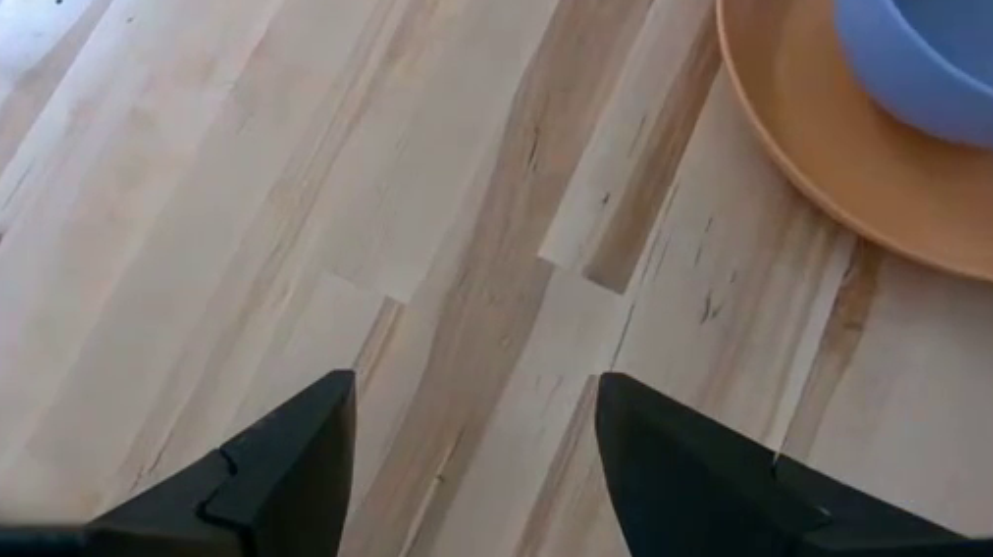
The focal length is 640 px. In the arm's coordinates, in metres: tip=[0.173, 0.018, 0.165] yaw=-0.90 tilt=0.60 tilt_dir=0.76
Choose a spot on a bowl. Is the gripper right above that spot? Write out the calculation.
Bowl: pixel (942, 26)
Spot straight below the gripper: (478, 434)
Offset right in the image ≈ 0.229 m
Offset up in the image ≈ 0.191 m
Image right, in the arm's axes = (cos(yaw), sin(yaw)) = (cos(-0.90), sin(-0.90)) = (0.622, -0.783)
Image up, in the arm's axes = (-sin(yaw), cos(yaw)) = (0.783, 0.622)
Move = offset right × image right + offset up × image up = 0.229 × (0.622, -0.783) + 0.191 × (0.783, 0.622) = (0.292, -0.061) m
New position = tip + move = (0.173, 0.018) + (0.292, -0.061) = (0.465, -0.043) m
Length of the move = √(0.292² + (-0.061)²) = 0.298 m
Lined up (within 0.02 m)? 0.298 ≥ 0.02, so no
